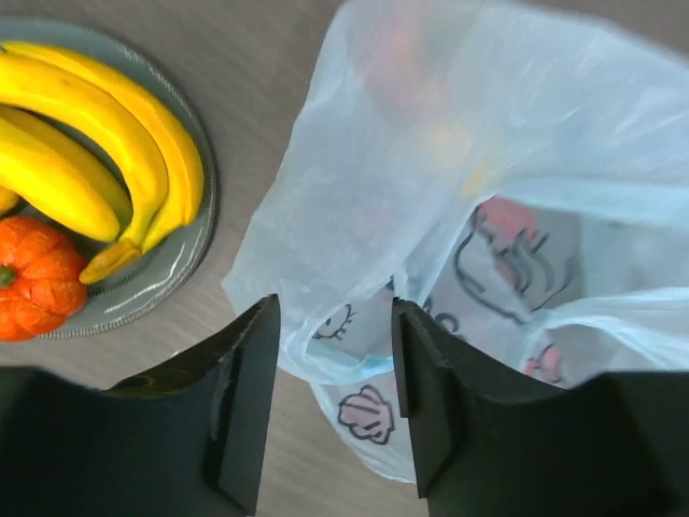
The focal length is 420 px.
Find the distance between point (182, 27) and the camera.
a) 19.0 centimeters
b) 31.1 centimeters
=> b)
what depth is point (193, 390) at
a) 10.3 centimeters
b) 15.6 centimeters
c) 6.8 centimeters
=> c)
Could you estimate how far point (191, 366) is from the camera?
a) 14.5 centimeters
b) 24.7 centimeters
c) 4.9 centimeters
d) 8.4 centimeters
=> d)
